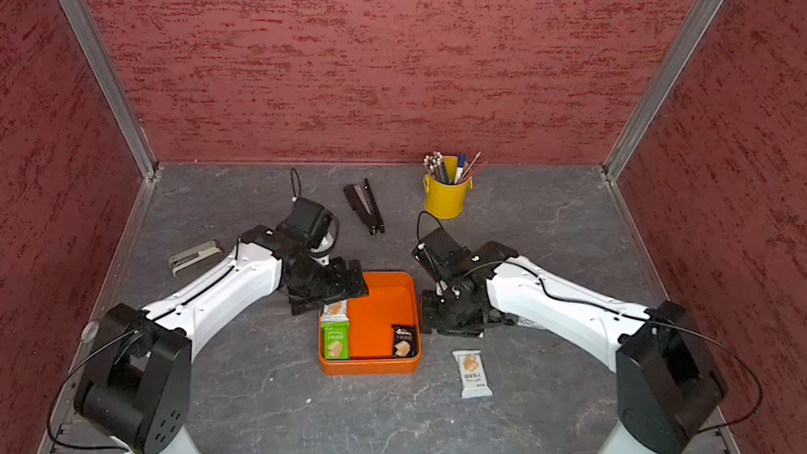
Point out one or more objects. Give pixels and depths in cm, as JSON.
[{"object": "green cookie pack bottom", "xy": [336, 334], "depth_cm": 91.2}, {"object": "white cookie pack bottom", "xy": [475, 383], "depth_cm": 87.6}, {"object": "pens in cup", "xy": [456, 168], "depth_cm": 109.6}, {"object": "yellow pen cup", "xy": [444, 201], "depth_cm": 111.3}]
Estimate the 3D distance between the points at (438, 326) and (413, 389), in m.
0.18
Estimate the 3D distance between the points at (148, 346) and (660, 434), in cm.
51.7
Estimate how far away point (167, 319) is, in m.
0.49
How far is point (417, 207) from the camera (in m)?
1.16
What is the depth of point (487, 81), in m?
1.08
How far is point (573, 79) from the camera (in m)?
1.08
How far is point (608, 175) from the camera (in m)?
1.26
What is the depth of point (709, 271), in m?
0.93
